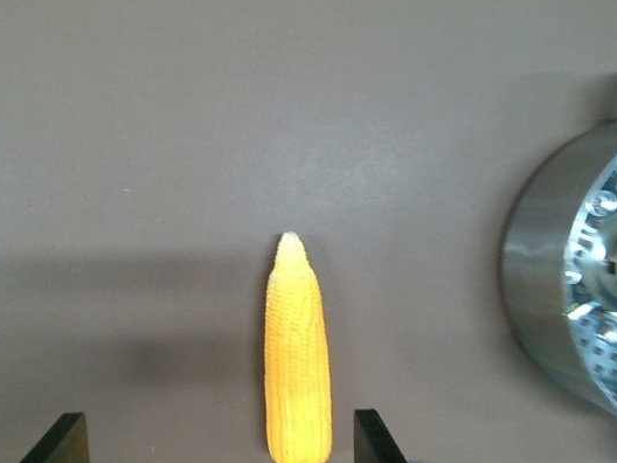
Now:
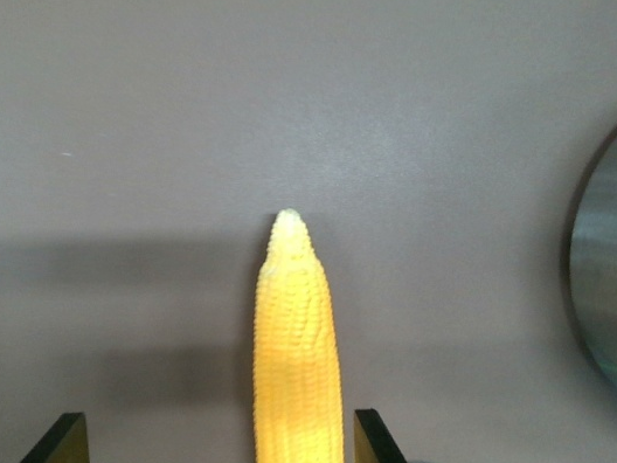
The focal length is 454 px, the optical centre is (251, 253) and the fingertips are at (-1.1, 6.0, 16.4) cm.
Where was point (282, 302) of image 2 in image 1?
[284, 299]
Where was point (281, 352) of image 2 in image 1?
[283, 336]
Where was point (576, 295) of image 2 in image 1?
[508, 297]
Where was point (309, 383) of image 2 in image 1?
[304, 359]
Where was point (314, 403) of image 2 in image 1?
[309, 374]
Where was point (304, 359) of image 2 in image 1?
[301, 341]
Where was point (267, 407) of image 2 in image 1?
[273, 377]
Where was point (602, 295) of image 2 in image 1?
[525, 297]
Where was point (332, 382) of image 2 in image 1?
[322, 359]
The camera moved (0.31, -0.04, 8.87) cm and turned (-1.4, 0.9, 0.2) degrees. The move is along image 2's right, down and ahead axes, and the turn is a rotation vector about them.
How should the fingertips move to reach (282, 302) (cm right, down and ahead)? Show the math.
Match in image 1: (284, 299)
Lens distortion: small
With the camera's turn undone = (284, 299) rotated by (1.4, -0.9, -0.2) degrees = (277, 288)
Disparity in y = 288 - 302 = -14 px
Pixels from centre = 288 - 253 = 35 px
Depth = (focal length * move down - pixels from centre * move ahead) / disparity = (454 * (-0.04) - 35 * 8.87) / (-14) = (-18.16 - 310.45) / (-14) = -328.61 / (-14) = 23.5 cm
Right of the camera = (x - centre x) * depth / focal length = (282 - 251) * 23.5 / 454 = 1.6 cm
Down from the camera = (y - centre y) * depth / focal length = (302 - 253) * 23.5 / 454 = 2.5 cm
Offset = (right, down, depth) - fingertips = (1.6, 2.5, 23.5) - (-1.1, 6.0, 16.4) = (2.7, -3.5, 7.1) cm
Would closing now pinch that exact spot? no
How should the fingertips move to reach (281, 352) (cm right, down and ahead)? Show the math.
Match in image 1: (283, 336)
Lens distortion: small
With the camera's turn undone = (283, 336) rotated by (1.4, -0.9, -0.2) degrees = (276, 324)
Disparity in y = 324 - 352 = -28 px
Pixels from centre = 324 - 253 = 71 px
Depth = (focal length * move down - pixels from centre * move ahead) / disparity = (454 * (-0.04) - 71 * 8.87) / (-28) = (-18.16 - 629.77) / (-28) = -647.93 / (-28) = 23.1 cm
Right of the camera = (x - centre x) * depth / focal length = (281 - 251) * 23.1 / 454 = 1.5 cm
Down from the camera = (y - centre y) * depth / focal length = (352 - 253) * 23.1 / 454 = 5.0 cm
Offset = (right, down, depth) - fingertips = (1.5, 5.0, 23.1) - (-1.1, 6.0, 16.4) = (2.6, -1.0, 6.7) cm
Would closing now pinch that exact spot? no
